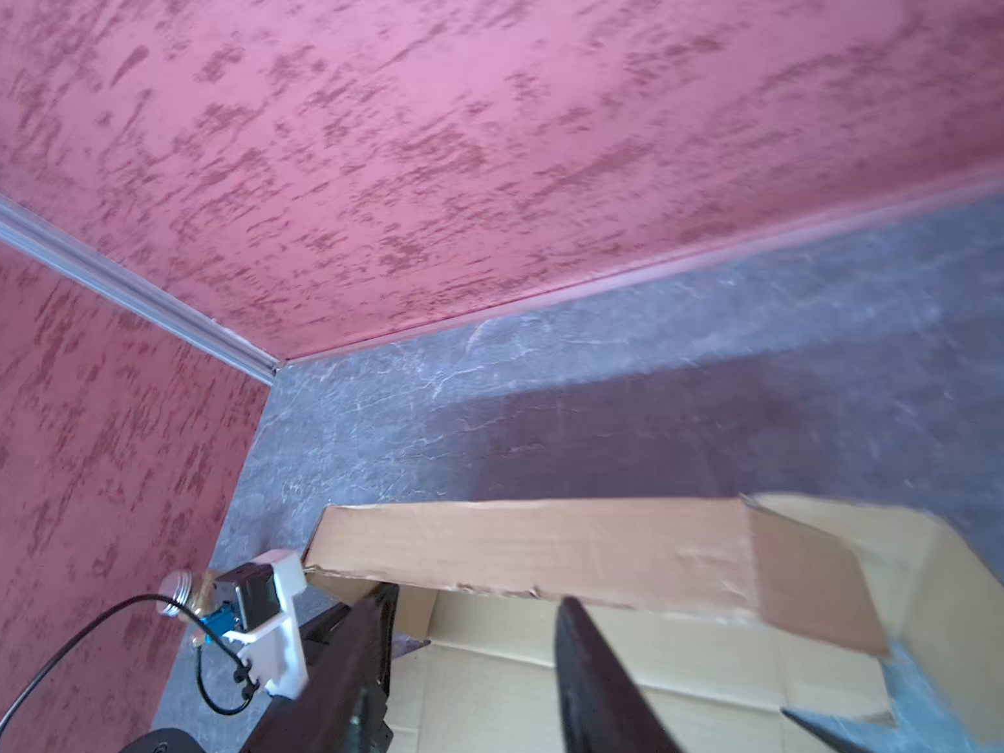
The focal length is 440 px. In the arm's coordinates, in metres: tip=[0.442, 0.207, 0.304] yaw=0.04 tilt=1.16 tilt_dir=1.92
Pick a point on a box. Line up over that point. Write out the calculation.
Box: at (746, 599)
Where the gripper would land: (697, 667)
Gap right in the picture ≈ 0.050 m
Gap up in the picture ≈ 0.015 m
Picture right, in the arm's axes = (cos(yaw), sin(yaw)) = (cos(0.04), sin(0.04)) = (0.999, 0.040)
Picture up, in the arm's axes = (-sin(yaw), cos(yaw)) = (-0.040, 0.999)
Move = gap right * picture right + gap up * picture up = 0.050 * (0.999, 0.040) + 0.015 * (-0.040, 0.999) = (0.049, 0.017) m
Target = tip + move = (0.442, 0.207) + (0.049, 0.017) = (0.491, 0.224) m
Length of the move = sqrt(0.049^2 + 0.017^2) = 0.052 m
Already lined up (within 0.02 m)? 0.052 >= 0.02, so no
